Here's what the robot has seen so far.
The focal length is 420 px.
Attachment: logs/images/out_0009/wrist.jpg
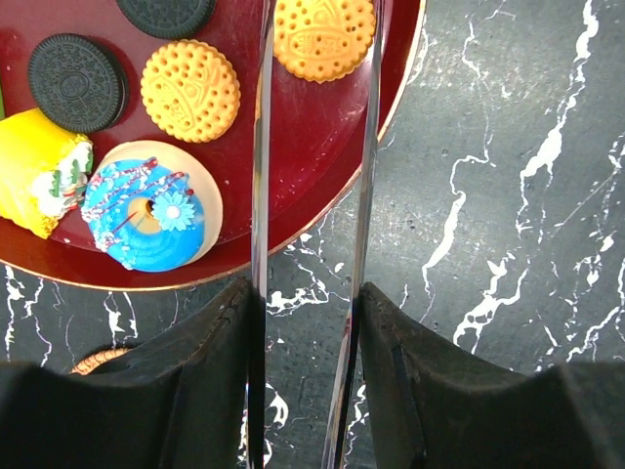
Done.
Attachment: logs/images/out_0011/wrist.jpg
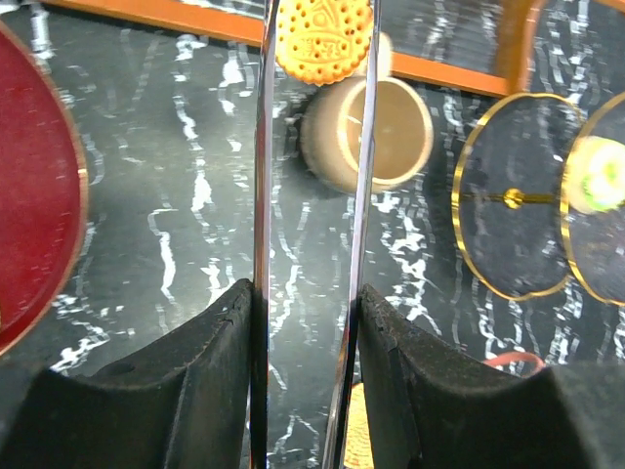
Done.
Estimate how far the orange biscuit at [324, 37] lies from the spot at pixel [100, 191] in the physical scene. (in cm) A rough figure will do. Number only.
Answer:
27
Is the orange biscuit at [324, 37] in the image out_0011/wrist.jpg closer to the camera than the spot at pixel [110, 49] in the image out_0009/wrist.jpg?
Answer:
Yes.
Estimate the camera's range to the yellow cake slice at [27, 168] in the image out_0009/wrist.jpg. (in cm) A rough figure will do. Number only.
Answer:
19
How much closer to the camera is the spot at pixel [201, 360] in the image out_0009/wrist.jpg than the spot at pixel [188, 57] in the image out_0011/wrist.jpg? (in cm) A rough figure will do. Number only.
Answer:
28
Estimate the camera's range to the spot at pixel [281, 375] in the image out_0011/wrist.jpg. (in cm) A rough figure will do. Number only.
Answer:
42
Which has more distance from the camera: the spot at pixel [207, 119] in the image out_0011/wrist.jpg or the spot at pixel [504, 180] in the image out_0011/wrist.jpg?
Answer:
spot at pixel [504, 180] in the image out_0011/wrist.jpg
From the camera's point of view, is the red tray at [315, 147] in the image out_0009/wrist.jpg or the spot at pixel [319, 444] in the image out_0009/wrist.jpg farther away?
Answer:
spot at pixel [319, 444] in the image out_0009/wrist.jpg
